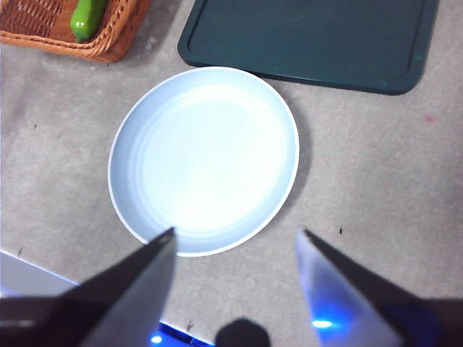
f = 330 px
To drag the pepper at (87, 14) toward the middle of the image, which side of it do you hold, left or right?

Right

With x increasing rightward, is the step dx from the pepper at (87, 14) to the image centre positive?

Yes

